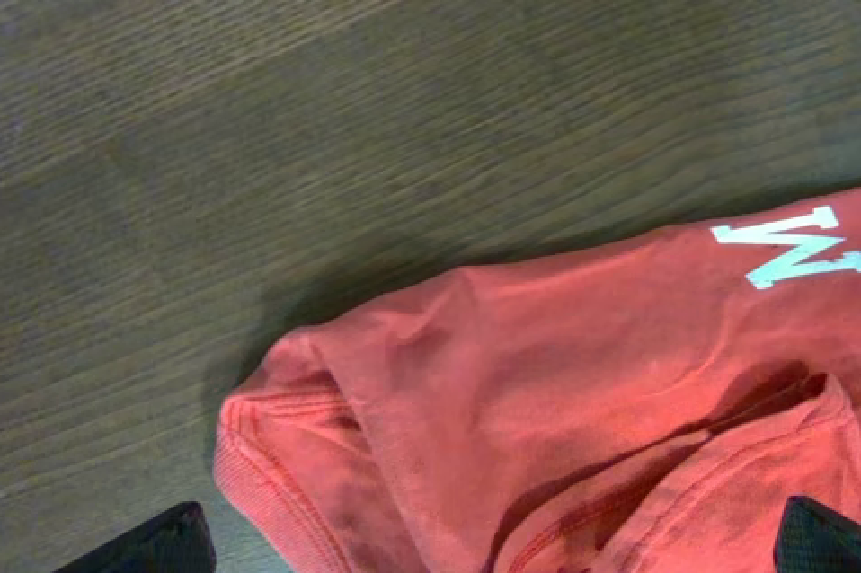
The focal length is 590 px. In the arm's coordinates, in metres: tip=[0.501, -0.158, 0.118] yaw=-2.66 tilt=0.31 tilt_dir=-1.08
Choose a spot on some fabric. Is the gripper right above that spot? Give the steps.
Fabric: pixel (520, 448)
Going straight down, the gripper lands at: (496, 375)
Offset right in the picture ≈ 0.008 m
Offset up in the picture ≈ -0.026 m
Picture right, in the arm's axes = (cos(yaw), sin(yaw)) = (cos(-2.66), sin(-2.66)) = (-0.886, -0.463)
Picture up, in the arm's axes = (-sin(yaw), cos(yaw)) = (0.463, -0.886)
Move = offset right · picture right + offset up · picture up = 0.008 · (-0.886, -0.463) + (-0.026) · (0.463, -0.886) = (-0.019, 0.019) m
New position = tip + move = (0.501, -0.158) + (-0.019, 0.019) = (0.482, -0.139) m
Length of the move = √((-0.019)² + 0.019²) = 0.027 m
Lined up (within 0.02 m)? 0.027 ≥ 0.02, so no
